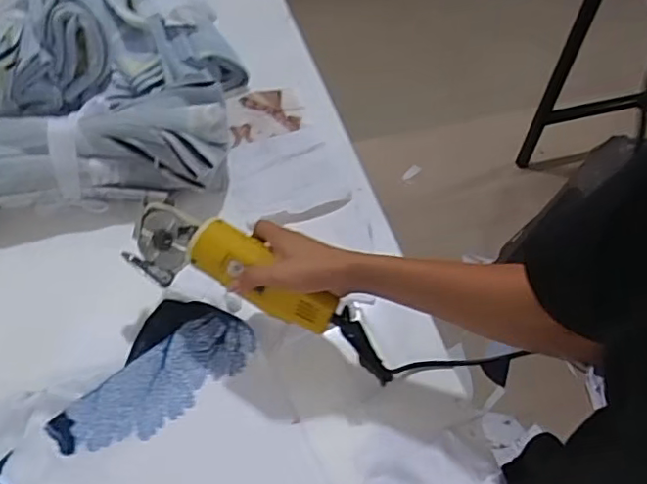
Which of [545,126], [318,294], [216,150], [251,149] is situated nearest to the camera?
[318,294]

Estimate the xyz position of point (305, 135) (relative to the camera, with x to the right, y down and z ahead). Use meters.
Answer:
(-0.026, -0.163, 0.864)

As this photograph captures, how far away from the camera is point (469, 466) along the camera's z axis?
0.61 meters

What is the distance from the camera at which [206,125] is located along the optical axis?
732 millimetres

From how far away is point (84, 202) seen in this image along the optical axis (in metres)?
0.78

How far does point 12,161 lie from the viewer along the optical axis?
724 millimetres

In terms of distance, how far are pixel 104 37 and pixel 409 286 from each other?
0.59 m

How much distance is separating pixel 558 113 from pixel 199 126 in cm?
136.5

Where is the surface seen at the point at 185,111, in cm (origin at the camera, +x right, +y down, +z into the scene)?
(-17.5, -16.6, 72.9)

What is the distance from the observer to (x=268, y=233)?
2.064 feet

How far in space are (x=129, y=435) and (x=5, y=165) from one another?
0.37 m

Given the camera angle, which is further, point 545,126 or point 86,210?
point 545,126

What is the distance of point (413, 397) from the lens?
65.5 cm

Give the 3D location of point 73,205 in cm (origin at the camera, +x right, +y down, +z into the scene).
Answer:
(-33.2, -4.9, 77.8)

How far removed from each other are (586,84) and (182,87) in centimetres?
129.0

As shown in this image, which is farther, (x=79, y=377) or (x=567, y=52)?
(x=567, y=52)

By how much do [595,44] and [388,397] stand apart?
1.26m

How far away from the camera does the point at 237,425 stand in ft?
2.09

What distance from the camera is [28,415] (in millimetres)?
625

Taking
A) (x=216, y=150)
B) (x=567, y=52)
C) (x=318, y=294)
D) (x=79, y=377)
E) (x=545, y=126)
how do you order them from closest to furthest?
(x=318, y=294) < (x=79, y=377) < (x=216, y=150) < (x=567, y=52) < (x=545, y=126)

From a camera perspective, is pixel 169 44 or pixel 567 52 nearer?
pixel 169 44

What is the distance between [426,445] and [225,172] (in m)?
0.45

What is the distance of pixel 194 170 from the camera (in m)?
0.75
